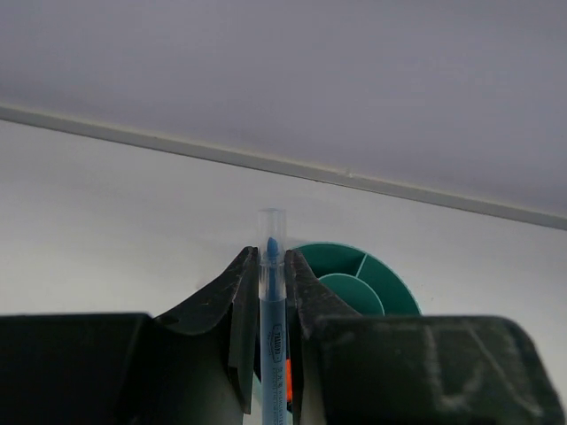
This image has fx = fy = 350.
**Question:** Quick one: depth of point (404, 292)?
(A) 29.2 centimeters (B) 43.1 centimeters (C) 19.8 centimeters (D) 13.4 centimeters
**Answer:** A

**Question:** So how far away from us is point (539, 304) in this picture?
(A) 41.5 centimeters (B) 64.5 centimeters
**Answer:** A

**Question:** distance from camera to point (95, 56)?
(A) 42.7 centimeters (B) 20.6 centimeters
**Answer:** A

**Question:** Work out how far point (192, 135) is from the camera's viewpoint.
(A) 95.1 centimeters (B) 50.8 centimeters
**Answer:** B

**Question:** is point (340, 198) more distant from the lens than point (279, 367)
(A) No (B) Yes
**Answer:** B

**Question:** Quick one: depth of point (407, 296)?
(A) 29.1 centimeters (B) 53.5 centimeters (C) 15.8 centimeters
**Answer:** A

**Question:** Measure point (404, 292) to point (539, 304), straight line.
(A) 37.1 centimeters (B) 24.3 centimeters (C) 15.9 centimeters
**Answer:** B

